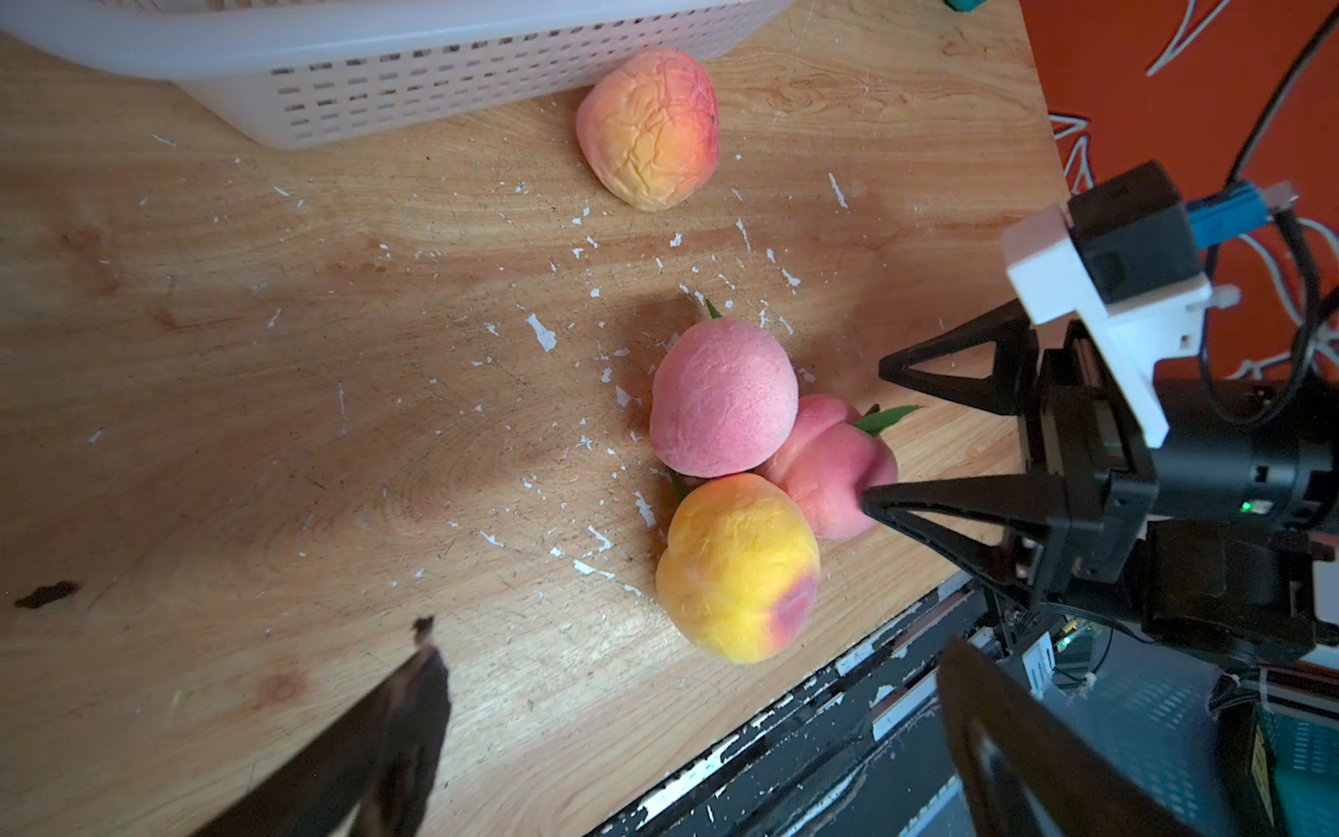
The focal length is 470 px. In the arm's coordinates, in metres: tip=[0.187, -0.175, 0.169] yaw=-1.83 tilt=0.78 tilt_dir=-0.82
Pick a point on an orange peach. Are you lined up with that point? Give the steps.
Orange peach: pixel (648, 127)
Spot straight below the gripper: (530, 565)
Offset right in the image ≈ 0.032 m
Offset up in the image ≈ 0.191 m
Image right, in the arm's axes = (cos(yaw), sin(yaw)) = (cos(-1.83), sin(-1.83)) = (-0.256, -0.967)
Image up, in the arm's axes = (-sin(yaw), cos(yaw)) = (0.967, -0.256)
Move = offset right × image right + offset up × image up = 0.032 × (-0.256, -0.967) + 0.191 × (0.967, -0.256) = (0.177, -0.080) m
New position = tip + move = (0.187, -0.175) + (0.177, -0.080) = (0.364, -0.255) m
Length of the move = √(0.177² + (-0.080)²) = 0.194 m
Lined up (within 0.02 m)? 0.194 ≥ 0.02, so no
